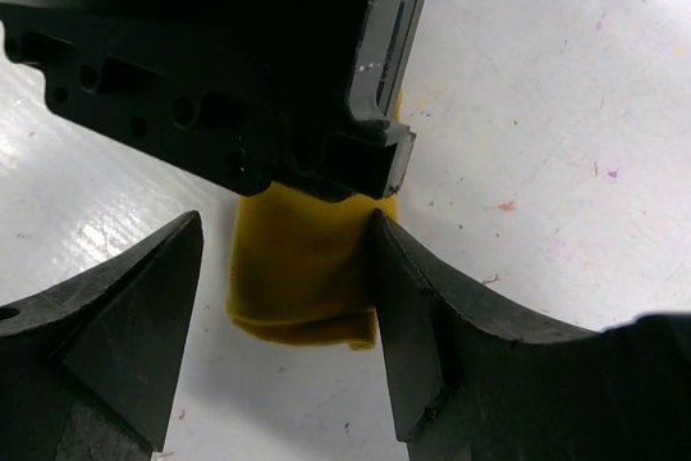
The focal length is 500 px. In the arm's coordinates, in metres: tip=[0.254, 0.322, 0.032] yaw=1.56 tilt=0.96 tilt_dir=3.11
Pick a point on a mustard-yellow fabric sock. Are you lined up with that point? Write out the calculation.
Mustard-yellow fabric sock: at (298, 259)
Where the gripper would land if it went straight down: (284, 226)
Offset right in the image ~ 0.004 m
Offset up in the image ~ -0.009 m
Image right, in the arm's axes = (cos(yaw), sin(yaw)) = (cos(1.56), sin(1.56)) = (0.011, 1.000)
Image up, in the arm's axes = (-sin(yaw), cos(yaw)) = (-1.000, 0.011)
Move = offset right * image right + offset up * image up = 0.004 * (0.011, 1.000) + (-0.009) * (-1.000, 0.011) = (0.009, 0.004) m
Goal = tip + move = (0.254, 0.322) + (0.009, 0.004) = (0.263, 0.326) m
Distance to move = sqrt(0.009**2 + 0.004**2) = 0.010 m
Lined up (within 0.02 m)? 0.010 < 0.02, so yes
